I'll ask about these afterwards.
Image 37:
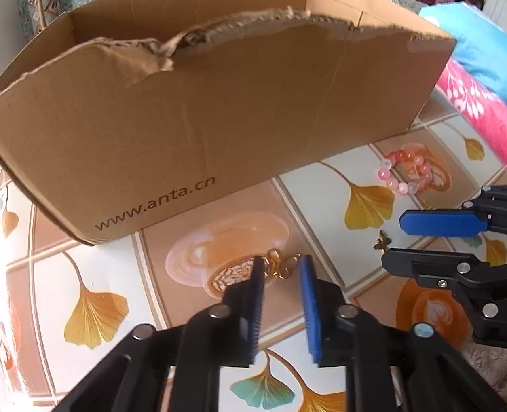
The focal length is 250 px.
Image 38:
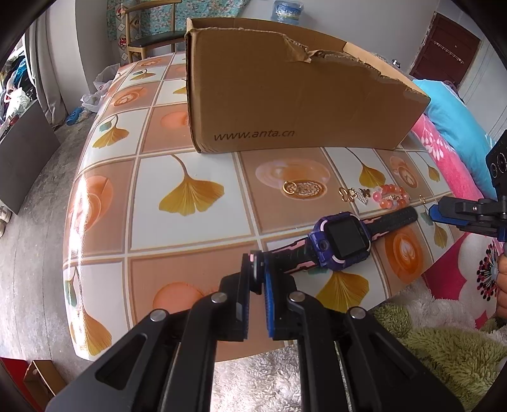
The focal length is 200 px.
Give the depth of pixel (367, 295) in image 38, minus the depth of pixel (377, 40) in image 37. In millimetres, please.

32 mm

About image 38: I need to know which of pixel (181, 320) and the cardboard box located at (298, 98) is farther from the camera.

the cardboard box located at (298, 98)

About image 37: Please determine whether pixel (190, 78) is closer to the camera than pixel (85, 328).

yes

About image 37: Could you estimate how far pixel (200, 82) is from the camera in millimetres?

~84 mm

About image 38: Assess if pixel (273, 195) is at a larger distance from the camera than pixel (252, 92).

yes

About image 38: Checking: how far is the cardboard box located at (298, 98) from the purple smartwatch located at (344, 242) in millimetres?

~119 mm

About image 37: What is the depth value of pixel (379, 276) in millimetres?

~134 mm

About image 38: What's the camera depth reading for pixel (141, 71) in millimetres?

~276 mm

